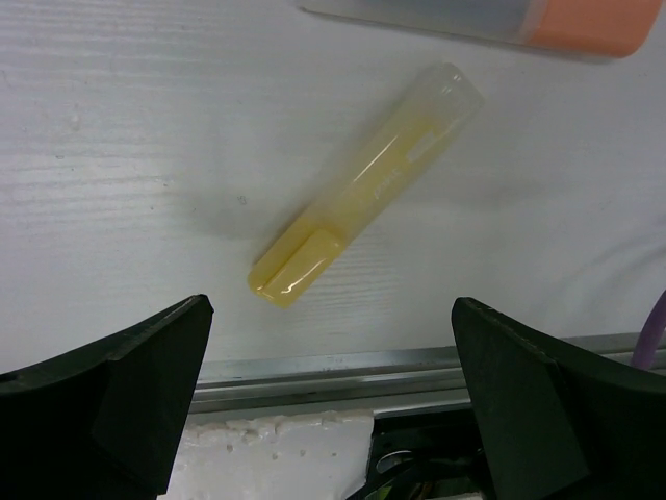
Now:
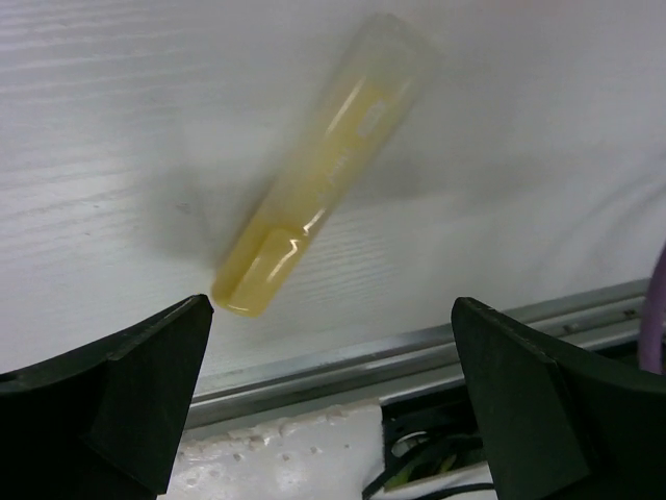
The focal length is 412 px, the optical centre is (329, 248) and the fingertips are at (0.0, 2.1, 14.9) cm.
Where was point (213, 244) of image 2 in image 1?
[257, 237]
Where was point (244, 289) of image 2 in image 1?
[280, 279]
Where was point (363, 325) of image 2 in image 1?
[370, 335]
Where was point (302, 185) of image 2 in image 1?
[350, 195]
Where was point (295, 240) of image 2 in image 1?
[334, 242]
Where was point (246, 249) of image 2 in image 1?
[288, 244]
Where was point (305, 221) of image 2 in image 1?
[346, 226]
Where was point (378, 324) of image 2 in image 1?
[382, 336]
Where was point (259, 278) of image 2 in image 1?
[296, 272]
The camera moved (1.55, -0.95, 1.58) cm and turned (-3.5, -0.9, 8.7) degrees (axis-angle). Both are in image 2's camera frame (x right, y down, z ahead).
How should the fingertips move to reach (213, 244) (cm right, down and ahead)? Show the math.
Same point in image 1: (257, 237)
Lens distortion: small
Corrected for the turn = (257, 237) rotated by (3.5, 0.9, -8.7) degrees = (261, 222)
Shift in x = 261 - 213 = 48 px
Pixels from centre = 261 - 329 = -68 px
Depth = (focal length * move right - pixels from centre * move ahead) / shift = (412 * 1.55 - (-68) * 1.58) / 48 = (638.6 - (-107.44)) / 48 = 746.04 / 48 = 15.5 cm
Right of the camera = (x - centre x) * depth / focal length = (213 - 329) * 15.5 / 412 = -4.4 cm
Down from the camera = (y - centre y) * depth / focal length = (244 - 248) * 15.5 / 412 = -0.2 cm
From the fingertips = (right, down, depth) - fingertips = (-4.4, -0.2, 15.5) - (0.0, 2.1, 14.9) = (-4.4, -2.3, 0.6) cm
Between the fingers? no
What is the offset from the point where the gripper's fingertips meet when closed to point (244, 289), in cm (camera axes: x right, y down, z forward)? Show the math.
Same point in image 1: (280, 279)
Lens distortion: small
Corrected for the turn = (280, 279) rotated by (3.5, 0.9, -8.7) degrees = (290, 260)
Shift in x = 290 - 244 = 46 px
Pixels from centre = 290 - 329 = -39 px
Depth = (focal length * move right - pixels from centre * move ahead) / shift = (412 * 1.55 - (-39) * 1.58) / 46 = (638.6 - (-61.62)) / 46 = 700.22 / 46 = 15.2 cm
Right of the camera = (x - centre x) * depth / focal length = (244 - 329) * 15.2 / 412 = -3.1 cm
Down from the camera = (y - centre y) * depth / focal length = (289 - 248) * 15.2 / 412 = 1.5 cm
From the fingertips = (right, down, depth) - fingertips = (-3.1, 1.5, 15.2) - (0.0, 2.1, 14.9) = (-3.1, -0.6, 0.3) cm
Between the fingers? maybe
